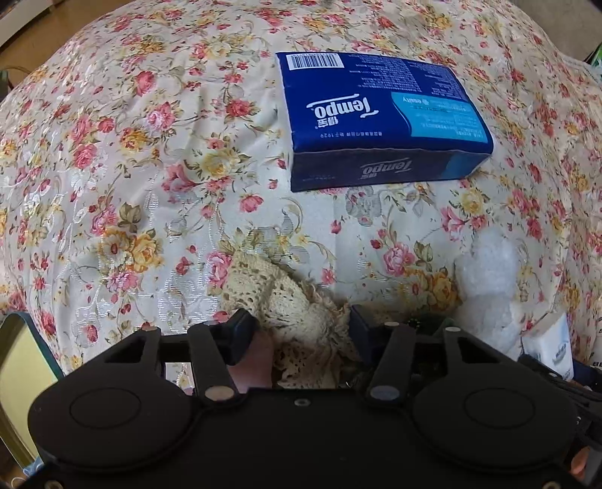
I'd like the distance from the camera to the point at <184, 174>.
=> 186 mm.
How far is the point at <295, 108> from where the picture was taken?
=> 151 mm.
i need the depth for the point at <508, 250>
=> 180 mm.
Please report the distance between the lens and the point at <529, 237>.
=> 207 mm.
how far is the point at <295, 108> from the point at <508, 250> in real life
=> 191 mm.
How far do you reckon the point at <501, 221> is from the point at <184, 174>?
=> 267 mm.
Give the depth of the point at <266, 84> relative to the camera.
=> 220 mm.
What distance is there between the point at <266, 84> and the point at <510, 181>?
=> 257 mm.
